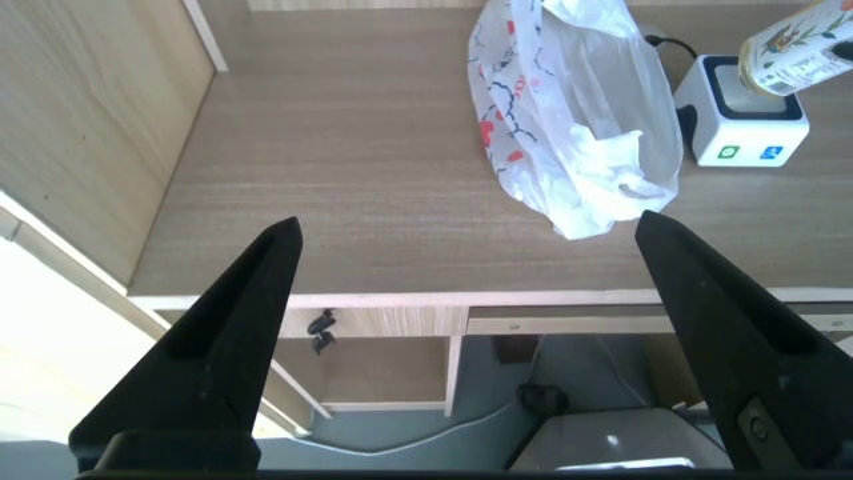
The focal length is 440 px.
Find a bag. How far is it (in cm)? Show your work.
Location: (611, 104)
Endpoints: (481, 133), (667, 86)
Size in pixels = √((667 - 481)² + (133 - 86)²) = 192 px
Actual size ≈ 21.6 cm
Depth = focal length × actual size / size in pixels = 440 × 21.6 / 192 = 49.5 cm
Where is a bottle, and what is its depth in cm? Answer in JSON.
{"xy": [792, 58], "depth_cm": 40.0}
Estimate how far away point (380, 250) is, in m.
0.43
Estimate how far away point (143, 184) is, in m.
0.43
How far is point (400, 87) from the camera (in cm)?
56.2
